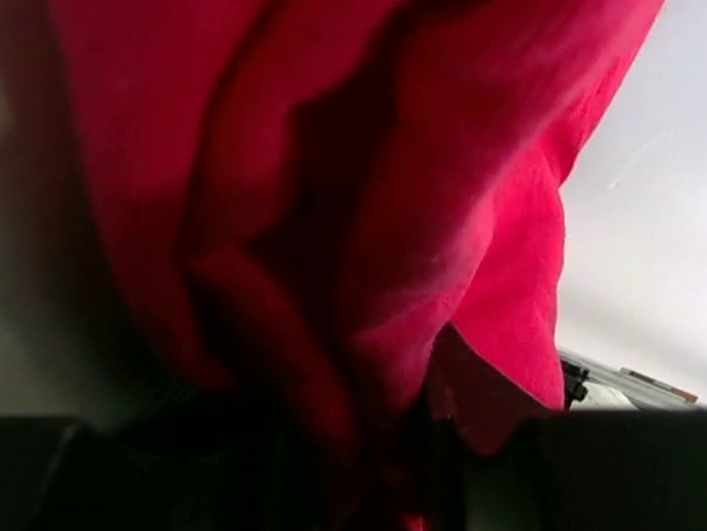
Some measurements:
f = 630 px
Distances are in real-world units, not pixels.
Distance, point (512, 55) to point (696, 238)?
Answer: 840 mm
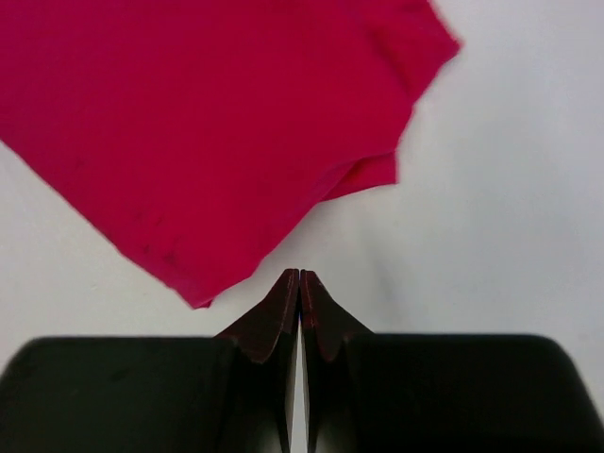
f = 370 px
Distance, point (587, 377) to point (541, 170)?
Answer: 174 mm
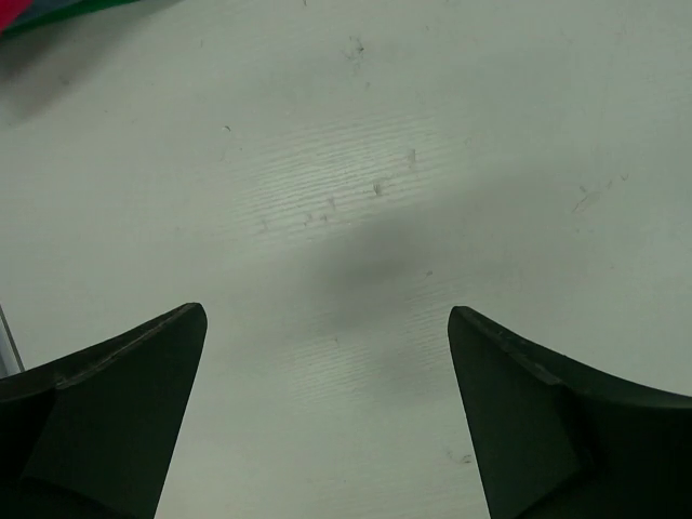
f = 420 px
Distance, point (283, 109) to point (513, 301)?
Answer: 188 mm
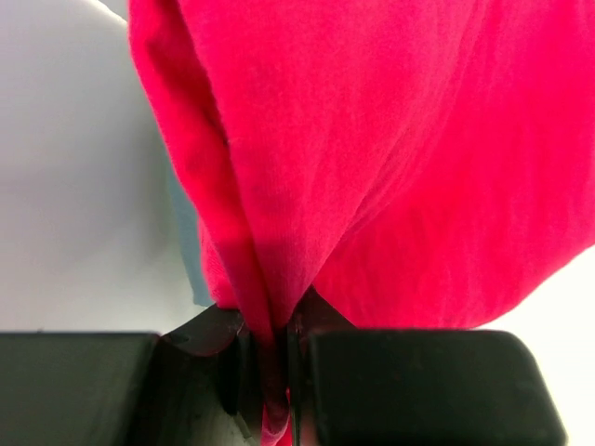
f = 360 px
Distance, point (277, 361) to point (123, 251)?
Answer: 267 mm
